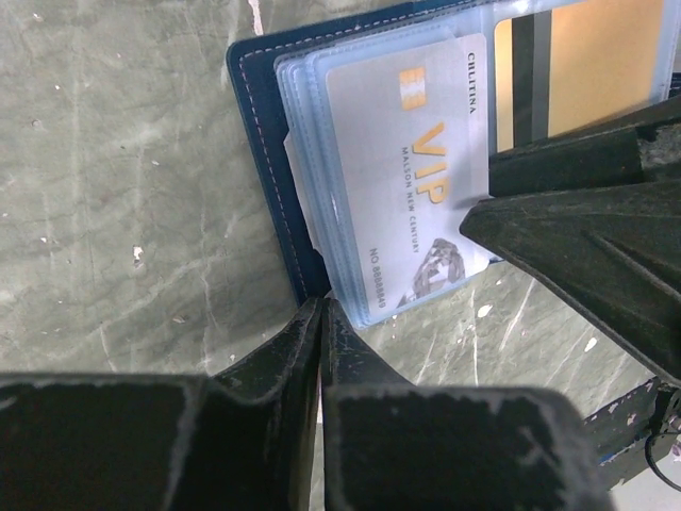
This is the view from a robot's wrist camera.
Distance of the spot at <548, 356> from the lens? 0.240 m.
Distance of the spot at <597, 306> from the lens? 0.123 m.
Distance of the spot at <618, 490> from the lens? 0.373 m.
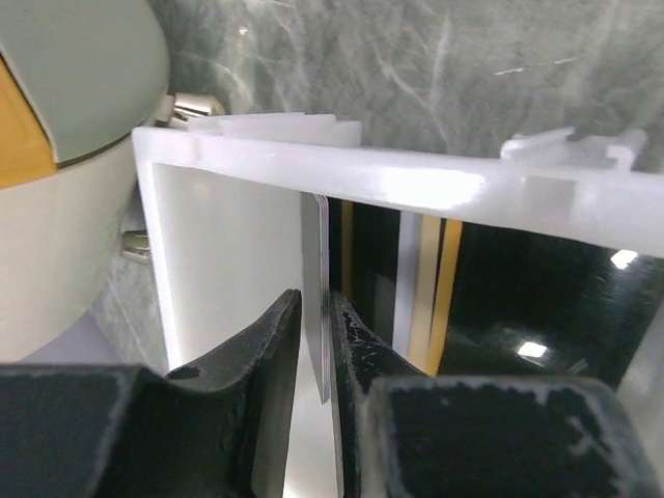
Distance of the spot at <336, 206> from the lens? 0.150 m.
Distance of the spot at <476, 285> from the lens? 0.134 m.
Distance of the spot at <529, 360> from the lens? 0.133 m.
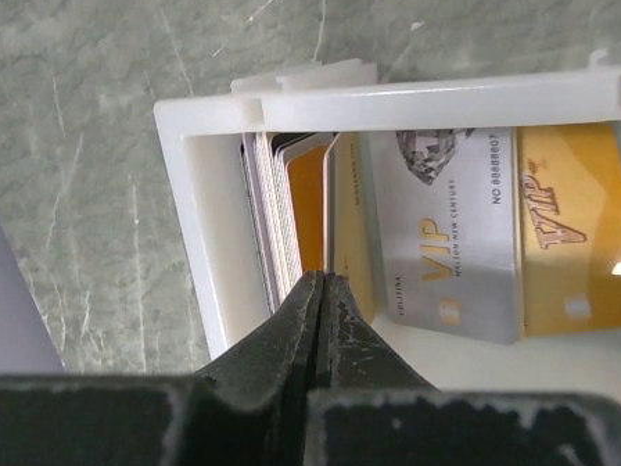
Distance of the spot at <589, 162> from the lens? 0.171 m.
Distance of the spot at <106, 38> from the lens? 0.263 m.
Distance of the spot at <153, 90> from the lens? 0.261 m.
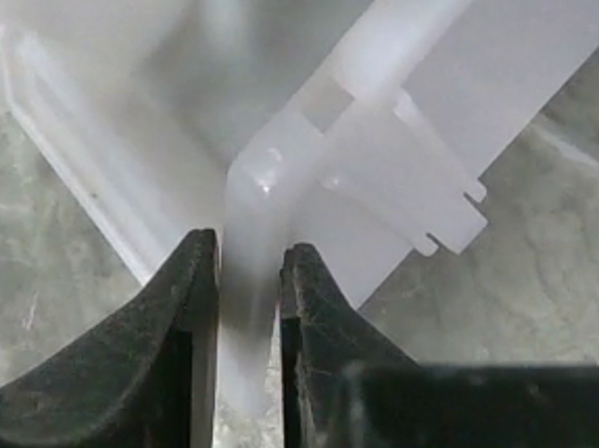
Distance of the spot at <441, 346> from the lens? 0.186 m.
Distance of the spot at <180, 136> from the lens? 0.216 m.
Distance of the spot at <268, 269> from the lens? 0.133 m.
